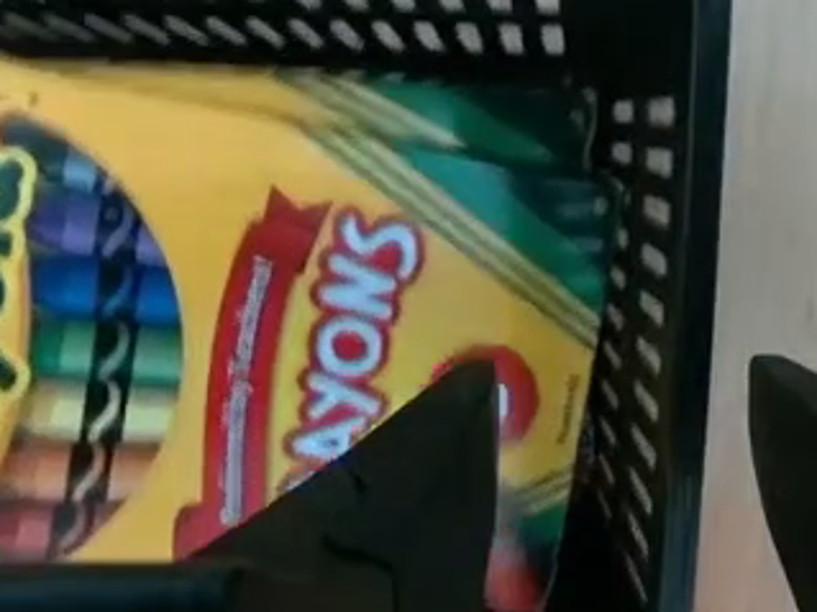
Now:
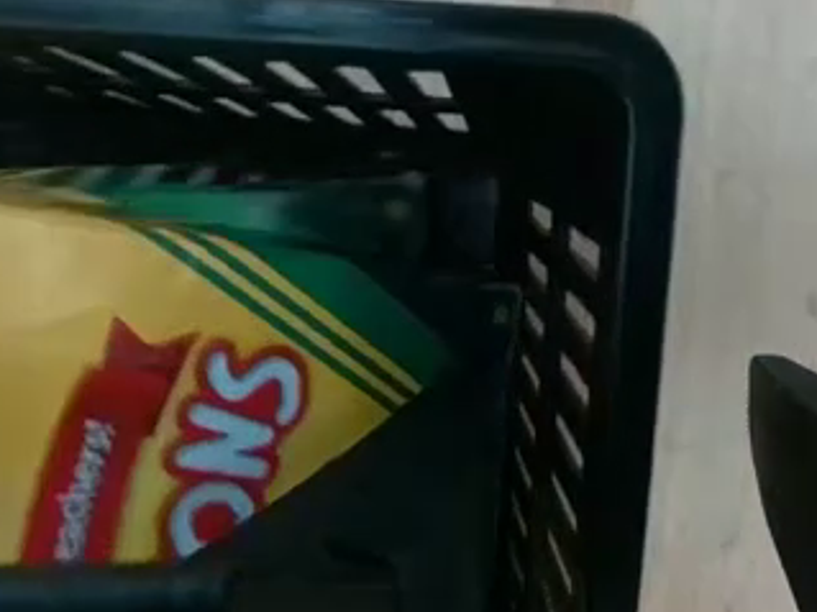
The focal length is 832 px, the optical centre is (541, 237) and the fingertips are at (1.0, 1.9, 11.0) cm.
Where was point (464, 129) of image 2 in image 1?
[561, 50]
